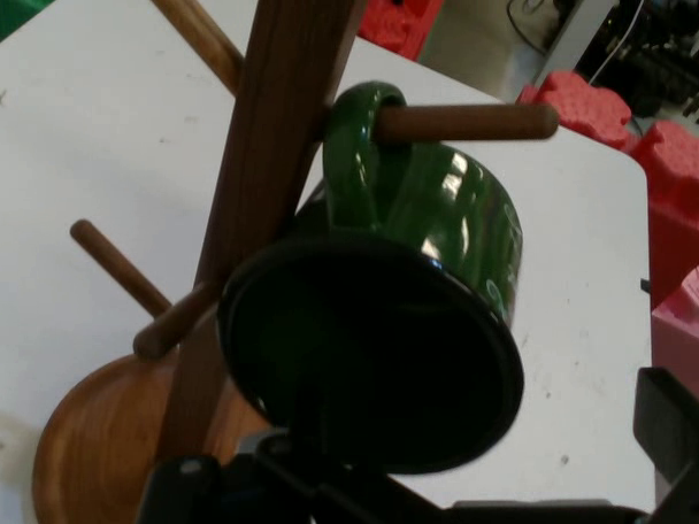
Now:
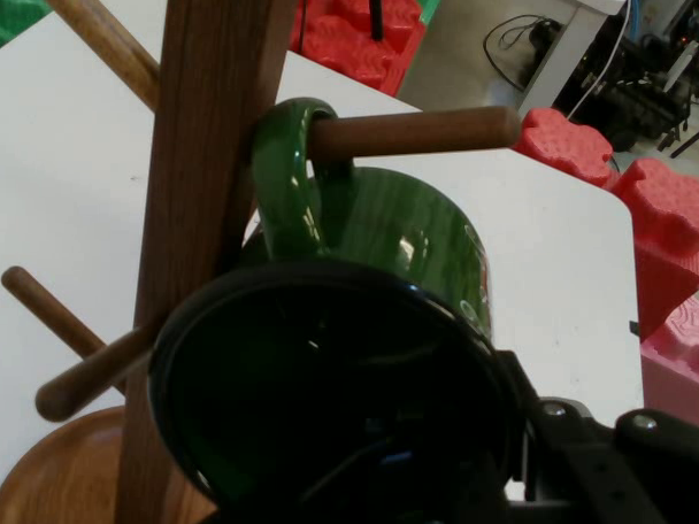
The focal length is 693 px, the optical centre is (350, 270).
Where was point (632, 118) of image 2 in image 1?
[657, 83]
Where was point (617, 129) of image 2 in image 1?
[642, 94]
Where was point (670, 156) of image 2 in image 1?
[696, 122]
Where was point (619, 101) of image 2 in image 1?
[644, 66]
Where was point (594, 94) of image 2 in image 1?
[619, 58]
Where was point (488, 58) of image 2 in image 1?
[511, 22]
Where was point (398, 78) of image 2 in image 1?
[418, 42]
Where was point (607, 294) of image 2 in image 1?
[620, 254]
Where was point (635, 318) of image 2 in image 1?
[646, 277]
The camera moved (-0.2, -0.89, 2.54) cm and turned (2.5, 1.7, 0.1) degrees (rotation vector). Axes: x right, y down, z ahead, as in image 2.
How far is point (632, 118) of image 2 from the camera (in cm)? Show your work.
In image 1: (657, 83)
Lens distortion: small
With the camera's turn undone = (657, 83) rotated by (-2.5, -1.7, -0.1) degrees = (629, 117)
Shift in x = 629 - 632 = -3 px, too small to triangulate
Estimated depth: about 207.0 cm
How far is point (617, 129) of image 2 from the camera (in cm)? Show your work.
In image 1: (642, 94)
Lens distortion: small
With the camera's turn undone = (642, 94) rotated by (-2.5, -1.7, -0.1) degrees = (615, 127)
Shift in x = 615 - 617 = -2 px, too small to triangulate
Estimated depth: about 208.8 cm
